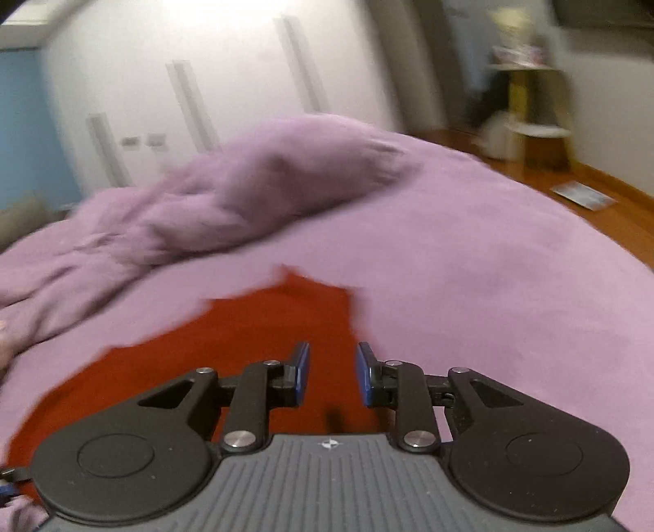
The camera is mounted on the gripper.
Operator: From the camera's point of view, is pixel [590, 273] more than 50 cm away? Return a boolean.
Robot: false
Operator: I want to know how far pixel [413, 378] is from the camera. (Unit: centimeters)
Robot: 8.6 cm
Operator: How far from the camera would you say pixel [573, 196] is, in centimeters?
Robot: 121.6 cm
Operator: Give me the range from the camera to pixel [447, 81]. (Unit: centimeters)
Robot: 274.4 cm
